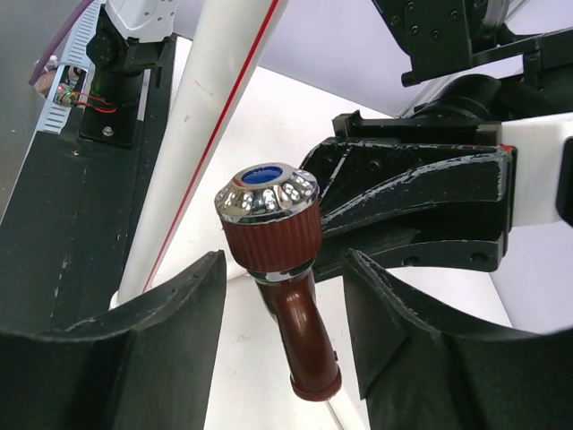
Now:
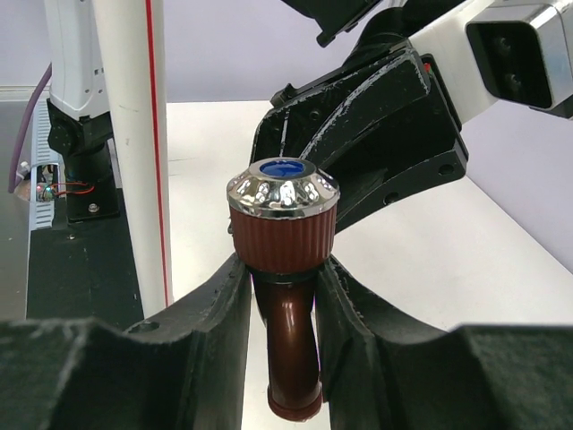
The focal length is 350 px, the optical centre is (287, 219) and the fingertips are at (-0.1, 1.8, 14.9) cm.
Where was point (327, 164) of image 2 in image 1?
[367, 222]
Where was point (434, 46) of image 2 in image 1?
[524, 142]
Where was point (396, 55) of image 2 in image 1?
[485, 149]
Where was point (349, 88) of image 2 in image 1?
[421, 157]
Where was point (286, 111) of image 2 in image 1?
[347, 148]
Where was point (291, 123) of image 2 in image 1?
[347, 162]
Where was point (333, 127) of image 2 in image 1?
[390, 190]
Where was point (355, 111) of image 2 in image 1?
[419, 185]
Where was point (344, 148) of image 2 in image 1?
[391, 213]
